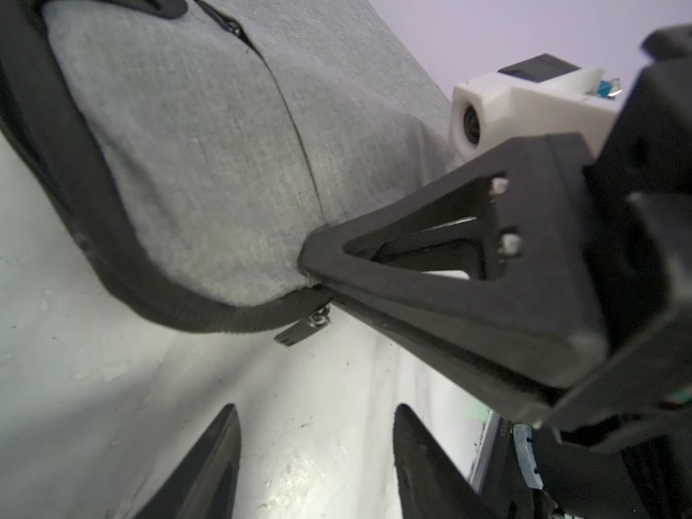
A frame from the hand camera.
Quick one: the spot at <256, 454> nearer the lens than the spot at <230, 147>? (Y/N)
N
Quick one: the spot at <258, 457> nearer the lens than the spot at <643, 427>? (Y/N)
N
Quick one: the spot at <164, 357> nearer the lens than the spot at <629, 99>? (Y/N)
N
What's the distance from my viewpoint to the spot at <188, 358>?
~13.4 centimeters
